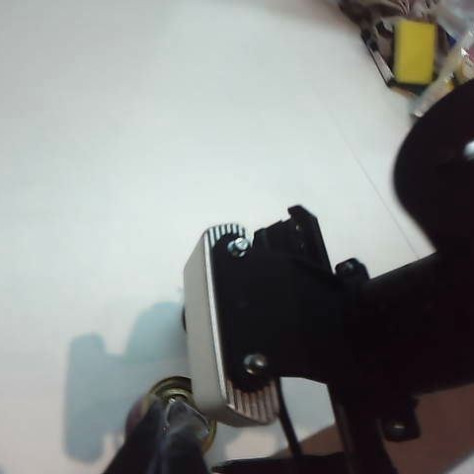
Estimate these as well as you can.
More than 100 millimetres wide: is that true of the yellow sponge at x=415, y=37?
Nope.
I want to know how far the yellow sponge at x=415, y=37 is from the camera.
804 millimetres.
